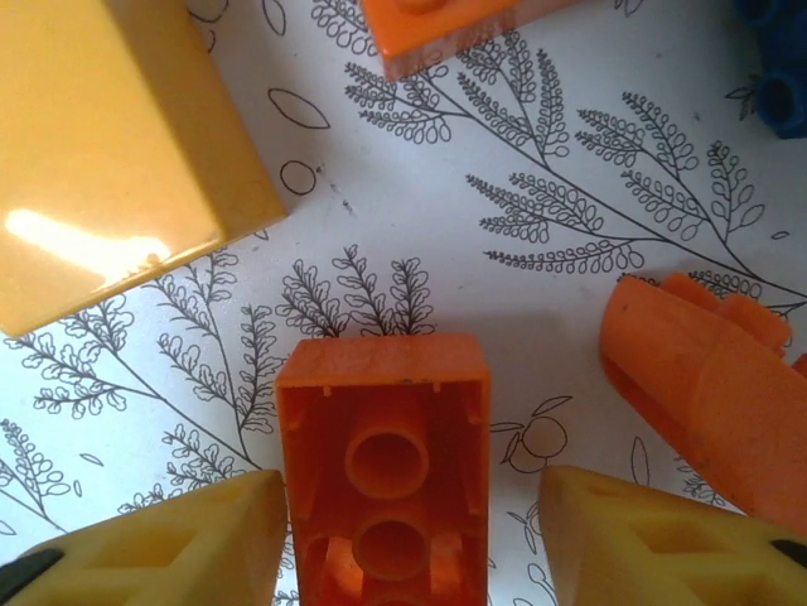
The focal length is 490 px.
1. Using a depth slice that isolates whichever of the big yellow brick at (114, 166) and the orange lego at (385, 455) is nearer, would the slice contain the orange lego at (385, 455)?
No.
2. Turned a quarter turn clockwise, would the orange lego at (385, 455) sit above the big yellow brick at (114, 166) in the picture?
No.
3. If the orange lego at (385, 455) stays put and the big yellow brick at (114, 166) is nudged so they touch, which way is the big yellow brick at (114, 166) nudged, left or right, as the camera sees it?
Right.
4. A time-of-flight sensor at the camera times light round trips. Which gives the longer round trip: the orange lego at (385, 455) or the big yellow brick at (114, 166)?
The orange lego.
